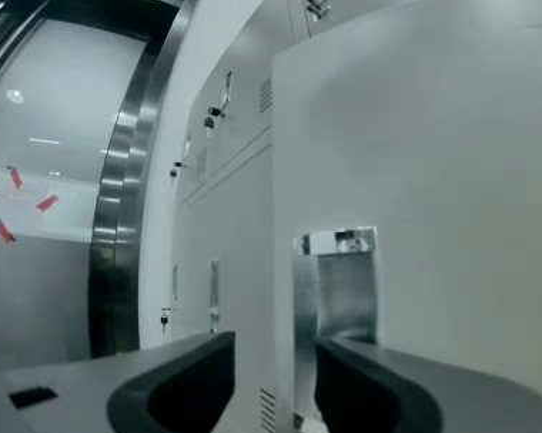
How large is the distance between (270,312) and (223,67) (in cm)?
63.1

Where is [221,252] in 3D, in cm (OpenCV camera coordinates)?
(-8.3, 6.1, 35.4)

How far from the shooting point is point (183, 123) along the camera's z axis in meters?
0.792

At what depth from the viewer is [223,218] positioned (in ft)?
1.205

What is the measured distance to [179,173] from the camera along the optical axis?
2.315ft

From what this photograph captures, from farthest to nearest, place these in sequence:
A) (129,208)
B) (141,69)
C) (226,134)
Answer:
(141,69), (129,208), (226,134)

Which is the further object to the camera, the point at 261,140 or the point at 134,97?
the point at 134,97

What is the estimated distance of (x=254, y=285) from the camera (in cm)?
26.7

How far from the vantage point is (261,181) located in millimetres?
288

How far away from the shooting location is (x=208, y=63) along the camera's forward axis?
951mm

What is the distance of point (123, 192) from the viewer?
61.6 cm

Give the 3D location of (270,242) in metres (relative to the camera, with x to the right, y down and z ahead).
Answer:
(-0.001, 0.031, 0.253)

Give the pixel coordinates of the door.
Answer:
[502, 190]

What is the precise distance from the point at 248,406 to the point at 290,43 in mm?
543

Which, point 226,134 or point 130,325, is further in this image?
point 130,325

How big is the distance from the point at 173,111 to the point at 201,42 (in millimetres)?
557

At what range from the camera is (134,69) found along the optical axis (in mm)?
912

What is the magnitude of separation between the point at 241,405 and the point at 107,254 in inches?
29.01
